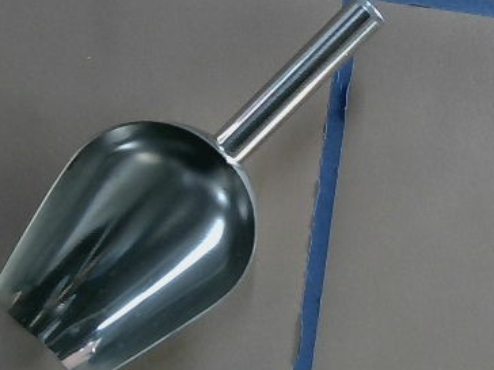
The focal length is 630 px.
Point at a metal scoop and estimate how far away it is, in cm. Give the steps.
Location: (139, 244)
Opposite edges: (37, 338), (371, 4)
Apparent size = √((371 − 37)² + (338 − 4)²) = 472 px
Actual size ≈ 23.1 cm
Depth = focal length × actual size ÷ apparent size = 630 × 23.1 ÷ 472 = 30.8 cm
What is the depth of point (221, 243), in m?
0.306
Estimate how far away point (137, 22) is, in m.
0.330
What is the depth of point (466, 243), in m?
0.344
